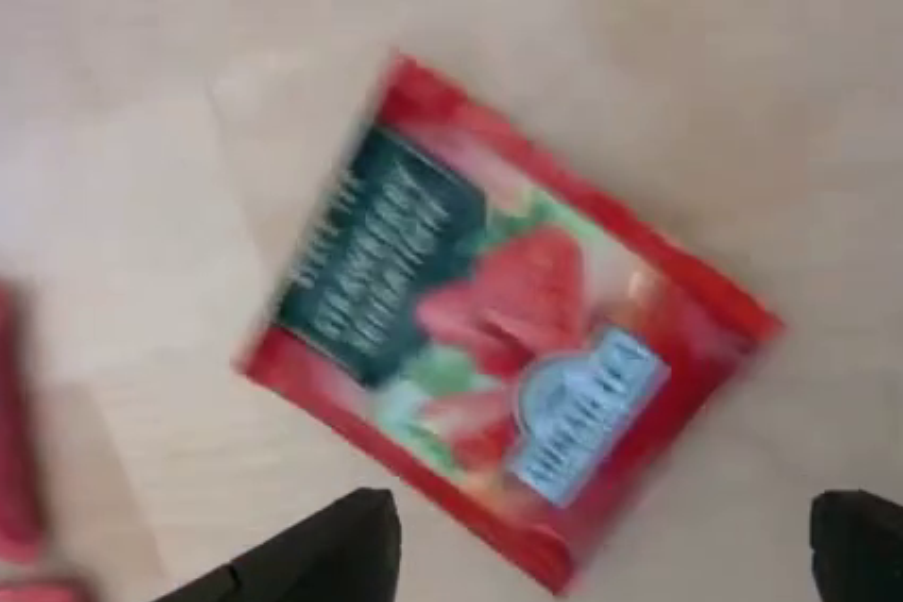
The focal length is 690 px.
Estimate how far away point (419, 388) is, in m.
0.127
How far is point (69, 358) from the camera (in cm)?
14.8
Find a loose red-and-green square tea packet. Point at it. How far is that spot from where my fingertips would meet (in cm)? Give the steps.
Where the fingertips would meet: at (605, 501), depth ≈ 10.9 cm
Loose red-and-green square tea packet: at (508, 398), depth ≈ 12.3 cm
Ahead = object depth - fingertip depth = 12.3 - 10.9 = 1.4 cm
Right of the fingertips ≈ -1.6 cm
Down from the fingertips ≈ -1.6 cm
Straight-line distance = √(ahead² + right² + down²) = √(1.4² + (-1.6)² + (-1.6)²) = 2.7 cm
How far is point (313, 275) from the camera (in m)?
0.127
